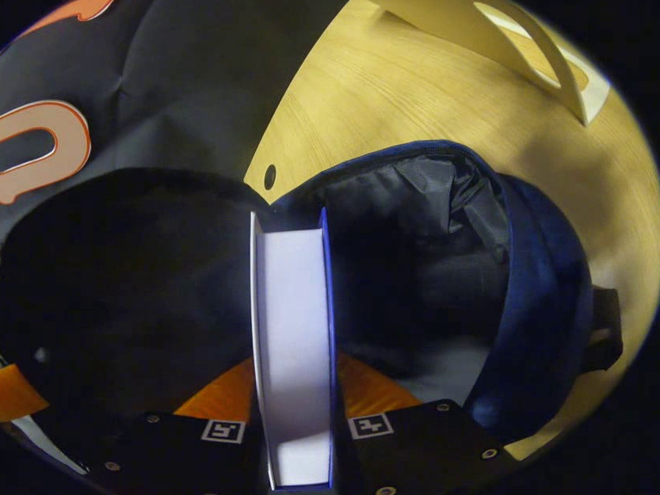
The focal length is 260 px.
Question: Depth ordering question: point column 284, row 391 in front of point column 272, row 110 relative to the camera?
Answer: yes

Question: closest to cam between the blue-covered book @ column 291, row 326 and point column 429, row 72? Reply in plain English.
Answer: The blue-covered book @ column 291, row 326 is the nearer one.

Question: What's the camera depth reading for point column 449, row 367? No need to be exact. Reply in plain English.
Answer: That's 6 inches.

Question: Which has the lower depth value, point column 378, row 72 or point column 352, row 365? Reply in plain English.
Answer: The closer one is point column 352, row 365.

